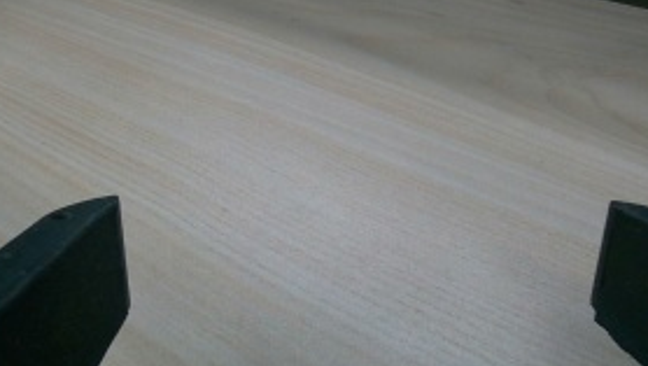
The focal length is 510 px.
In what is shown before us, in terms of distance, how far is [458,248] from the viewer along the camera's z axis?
0.138 metres

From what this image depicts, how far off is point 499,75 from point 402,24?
4.8 cm

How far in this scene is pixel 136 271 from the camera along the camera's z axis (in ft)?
0.450

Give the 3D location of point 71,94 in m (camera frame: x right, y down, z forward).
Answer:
(-0.096, -0.034, 0.190)

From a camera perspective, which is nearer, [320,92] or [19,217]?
[19,217]

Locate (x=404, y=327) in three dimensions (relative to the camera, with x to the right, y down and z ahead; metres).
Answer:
(0.019, 0.035, 0.123)

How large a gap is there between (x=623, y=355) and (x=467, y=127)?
0.080 metres

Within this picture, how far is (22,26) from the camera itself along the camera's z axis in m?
0.224

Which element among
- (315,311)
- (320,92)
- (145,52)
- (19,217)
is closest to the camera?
(315,311)

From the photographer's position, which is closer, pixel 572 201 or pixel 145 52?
pixel 572 201

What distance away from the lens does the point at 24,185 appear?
0.160 metres

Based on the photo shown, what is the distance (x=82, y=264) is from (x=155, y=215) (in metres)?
0.080

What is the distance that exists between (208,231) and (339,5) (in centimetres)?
12.5

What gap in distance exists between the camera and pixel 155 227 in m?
0.147

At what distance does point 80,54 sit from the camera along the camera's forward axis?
0.207m

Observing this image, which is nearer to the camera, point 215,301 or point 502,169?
point 215,301

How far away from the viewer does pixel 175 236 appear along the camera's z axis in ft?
0.473

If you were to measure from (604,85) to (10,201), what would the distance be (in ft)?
0.662

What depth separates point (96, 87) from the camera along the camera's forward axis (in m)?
0.192

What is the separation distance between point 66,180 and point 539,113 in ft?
0.515

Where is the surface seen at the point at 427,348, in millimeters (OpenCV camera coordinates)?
(24, 39, 120)

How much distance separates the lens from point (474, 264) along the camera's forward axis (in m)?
0.134

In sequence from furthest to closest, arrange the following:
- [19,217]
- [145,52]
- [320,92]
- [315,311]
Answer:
1. [145,52]
2. [320,92]
3. [19,217]
4. [315,311]
